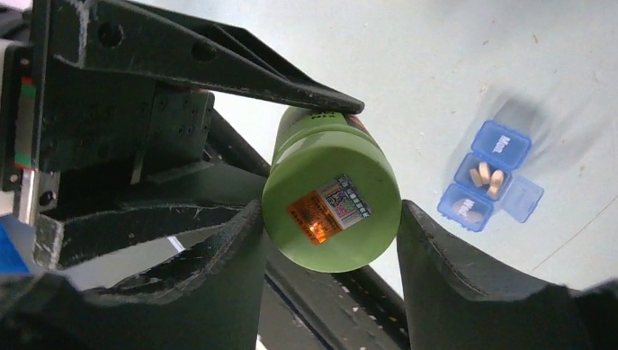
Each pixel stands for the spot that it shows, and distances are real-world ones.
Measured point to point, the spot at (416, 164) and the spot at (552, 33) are 14.9 cm apart.
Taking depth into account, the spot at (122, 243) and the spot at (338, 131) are 9.4 cm apart.
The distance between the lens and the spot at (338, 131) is 14.1 cm.
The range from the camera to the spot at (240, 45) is 17.7 cm.
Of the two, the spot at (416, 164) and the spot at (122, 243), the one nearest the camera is the spot at (122, 243).
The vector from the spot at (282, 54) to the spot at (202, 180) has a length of 24.6 cm.
